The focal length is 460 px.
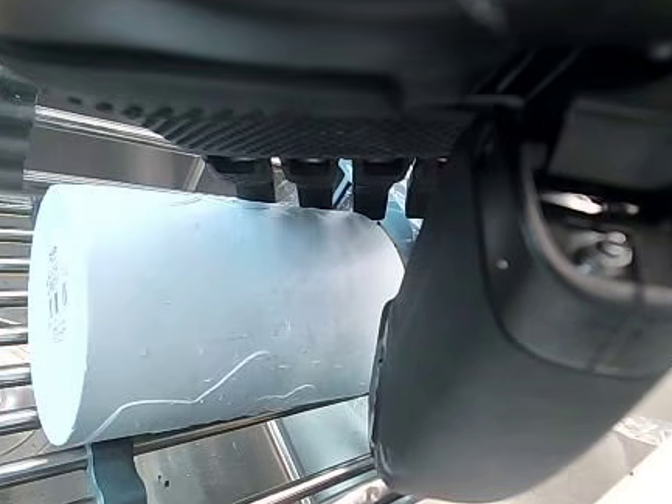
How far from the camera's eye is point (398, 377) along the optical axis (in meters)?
0.075

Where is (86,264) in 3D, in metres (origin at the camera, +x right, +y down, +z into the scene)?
(-0.047, 0.002, 0.089)

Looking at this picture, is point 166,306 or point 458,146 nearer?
point 458,146

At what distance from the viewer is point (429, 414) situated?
2.75 inches

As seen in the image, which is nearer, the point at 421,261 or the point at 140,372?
the point at 421,261

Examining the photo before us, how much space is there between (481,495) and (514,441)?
0.021 meters

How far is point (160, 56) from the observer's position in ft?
0.163

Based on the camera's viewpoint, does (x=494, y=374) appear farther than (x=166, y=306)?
No

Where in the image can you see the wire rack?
(6, 472)

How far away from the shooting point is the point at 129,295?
91 mm

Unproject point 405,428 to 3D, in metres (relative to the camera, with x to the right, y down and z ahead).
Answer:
(0.012, 0.030, 0.077)

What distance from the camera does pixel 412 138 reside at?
71 millimetres

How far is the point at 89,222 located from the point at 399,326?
6.6cm

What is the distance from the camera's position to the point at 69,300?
0.098 m

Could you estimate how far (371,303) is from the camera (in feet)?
0.375

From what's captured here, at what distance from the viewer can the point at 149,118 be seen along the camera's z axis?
0.223 feet

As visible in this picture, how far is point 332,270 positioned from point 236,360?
0.100 feet

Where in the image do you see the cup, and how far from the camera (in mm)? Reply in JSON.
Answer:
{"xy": [194, 306], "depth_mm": 97}

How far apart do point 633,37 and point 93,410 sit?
104mm
